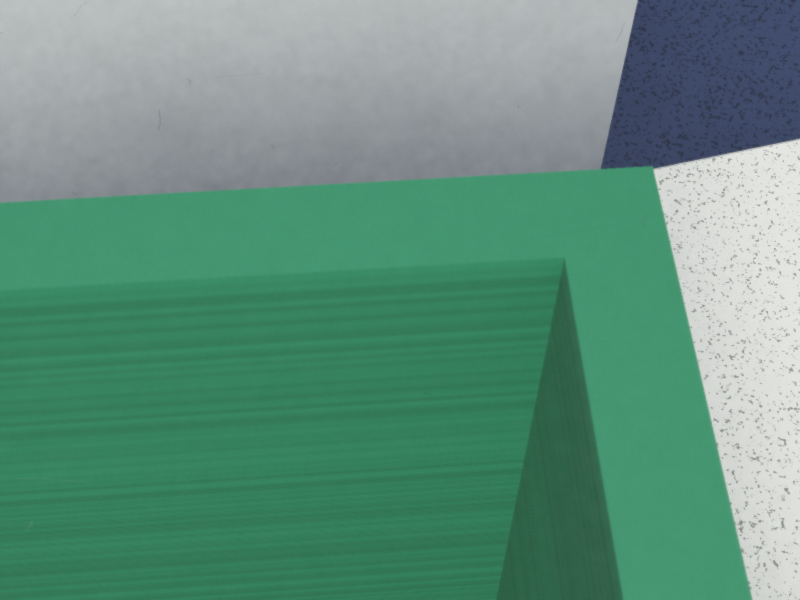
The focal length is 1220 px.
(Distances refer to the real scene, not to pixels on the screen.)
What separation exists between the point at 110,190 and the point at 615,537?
28.59 inches

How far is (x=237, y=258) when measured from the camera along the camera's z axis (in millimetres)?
148

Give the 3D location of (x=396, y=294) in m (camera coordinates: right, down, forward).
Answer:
(0.000, -0.001, 0.153)

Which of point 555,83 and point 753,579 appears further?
point 555,83

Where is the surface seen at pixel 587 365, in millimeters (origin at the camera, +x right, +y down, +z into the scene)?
(22, 8, 140)

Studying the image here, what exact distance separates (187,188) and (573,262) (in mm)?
709

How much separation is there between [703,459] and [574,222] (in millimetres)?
34

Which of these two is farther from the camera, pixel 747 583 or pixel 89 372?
pixel 89 372

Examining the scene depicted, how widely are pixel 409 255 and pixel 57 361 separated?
0.164 ft

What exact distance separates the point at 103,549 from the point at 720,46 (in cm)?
150.2

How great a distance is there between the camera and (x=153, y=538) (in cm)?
21.4

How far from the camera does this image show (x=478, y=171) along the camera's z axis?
900 mm

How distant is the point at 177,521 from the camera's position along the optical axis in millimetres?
209

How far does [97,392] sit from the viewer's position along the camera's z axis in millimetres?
168

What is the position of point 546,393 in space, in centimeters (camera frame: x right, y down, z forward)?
(2.0, 1.3, 16.9)

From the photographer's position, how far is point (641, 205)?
152 millimetres

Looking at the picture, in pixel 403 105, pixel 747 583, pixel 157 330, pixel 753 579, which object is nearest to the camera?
pixel 747 583

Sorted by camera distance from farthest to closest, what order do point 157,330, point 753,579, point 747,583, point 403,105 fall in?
point 403,105 → point 753,579 → point 157,330 → point 747,583

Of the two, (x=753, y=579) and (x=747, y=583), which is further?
(x=753, y=579)

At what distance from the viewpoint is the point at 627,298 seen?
0.145 meters

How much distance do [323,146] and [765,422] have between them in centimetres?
54.5

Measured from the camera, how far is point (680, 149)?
4.918 ft

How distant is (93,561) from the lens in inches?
8.72
